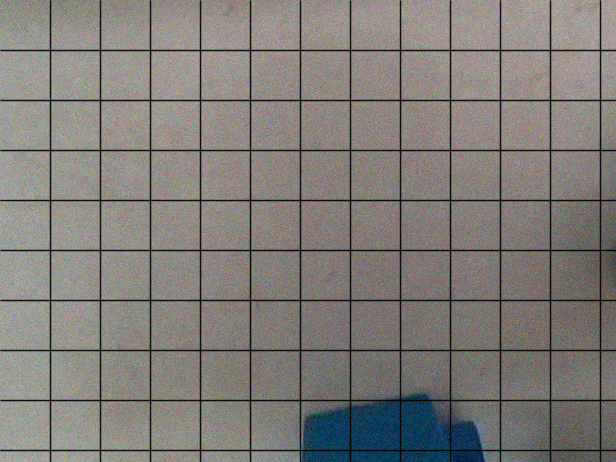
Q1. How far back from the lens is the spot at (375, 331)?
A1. 11.2 cm

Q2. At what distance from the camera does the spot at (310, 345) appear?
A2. 11.2 cm

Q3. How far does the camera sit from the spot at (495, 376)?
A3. 11.2 cm

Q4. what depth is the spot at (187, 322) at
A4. 11.2 cm

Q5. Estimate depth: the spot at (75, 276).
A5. 11.2 cm

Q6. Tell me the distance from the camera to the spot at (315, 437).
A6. 10.6 cm

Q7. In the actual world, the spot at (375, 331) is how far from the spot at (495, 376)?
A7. 2.0 cm

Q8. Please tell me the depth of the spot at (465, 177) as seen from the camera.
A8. 10.8 cm

